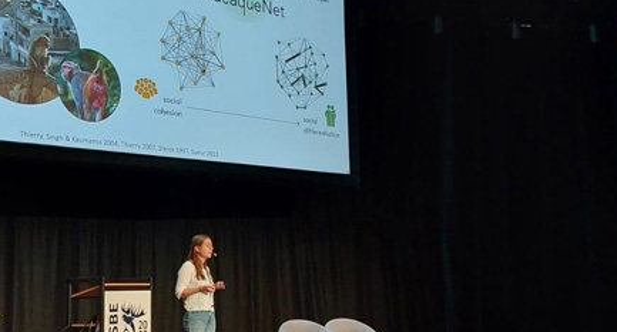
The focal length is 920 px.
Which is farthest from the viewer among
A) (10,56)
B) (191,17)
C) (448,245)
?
(448,245)

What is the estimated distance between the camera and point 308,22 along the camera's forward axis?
7.16m

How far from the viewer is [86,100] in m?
5.53

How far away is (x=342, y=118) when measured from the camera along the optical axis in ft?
24.0

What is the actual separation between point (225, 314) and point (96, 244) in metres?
1.27

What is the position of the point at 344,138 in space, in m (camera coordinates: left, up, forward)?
(-0.27, 0.21, 7.30)

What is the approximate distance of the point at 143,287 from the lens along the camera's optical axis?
458cm

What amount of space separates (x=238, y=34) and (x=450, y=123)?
9.68 ft

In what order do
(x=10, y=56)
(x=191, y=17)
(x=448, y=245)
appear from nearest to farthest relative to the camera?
(x=10, y=56) → (x=191, y=17) → (x=448, y=245)

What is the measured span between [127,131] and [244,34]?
4.43 ft

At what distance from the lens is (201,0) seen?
6308mm

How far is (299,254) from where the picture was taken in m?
7.70

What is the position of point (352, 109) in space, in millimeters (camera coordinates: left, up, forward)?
(-340, 454, 7380)

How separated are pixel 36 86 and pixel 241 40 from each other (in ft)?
5.78

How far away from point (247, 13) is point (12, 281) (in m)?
2.52

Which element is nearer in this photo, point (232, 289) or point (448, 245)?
point (232, 289)

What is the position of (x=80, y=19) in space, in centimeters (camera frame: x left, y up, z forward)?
(141, 91, 557)

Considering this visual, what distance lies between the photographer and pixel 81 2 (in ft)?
18.3

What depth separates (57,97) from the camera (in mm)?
5395

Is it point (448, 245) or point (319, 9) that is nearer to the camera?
point (319, 9)

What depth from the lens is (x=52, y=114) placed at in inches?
211

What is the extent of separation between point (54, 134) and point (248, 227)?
2348 millimetres
